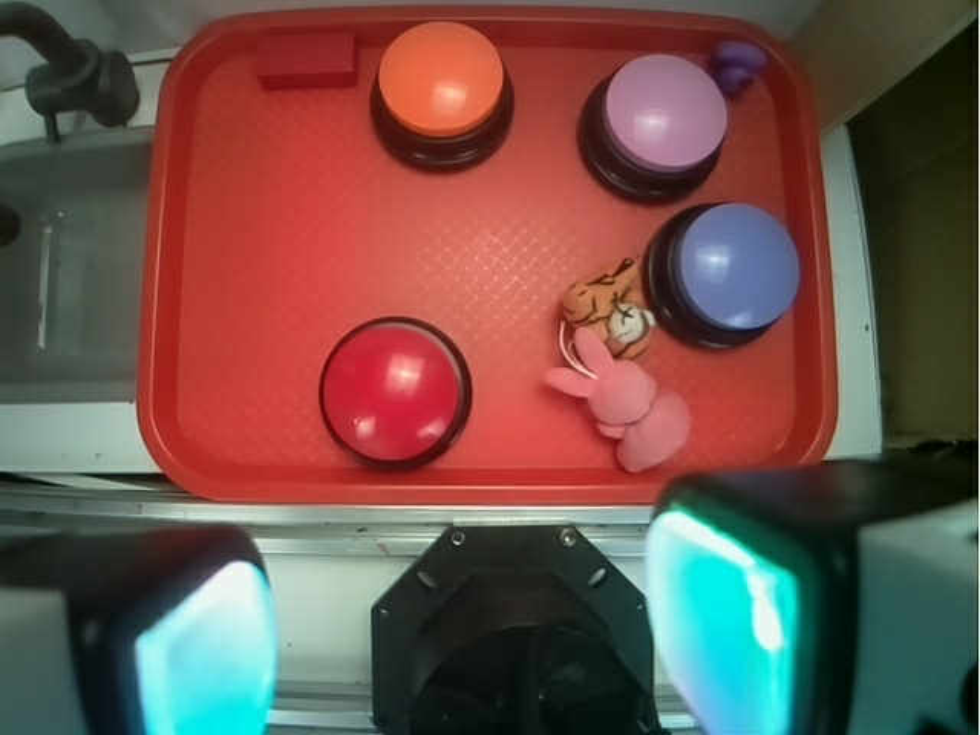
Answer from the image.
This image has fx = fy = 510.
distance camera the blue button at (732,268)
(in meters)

about 0.27 m

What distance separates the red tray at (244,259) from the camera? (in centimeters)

about 30 cm

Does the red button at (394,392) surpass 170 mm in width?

no

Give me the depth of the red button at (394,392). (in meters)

about 0.26 m

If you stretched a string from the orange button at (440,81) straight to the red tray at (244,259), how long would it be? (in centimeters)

about 15 cm

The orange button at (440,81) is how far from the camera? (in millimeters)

about 275 mm

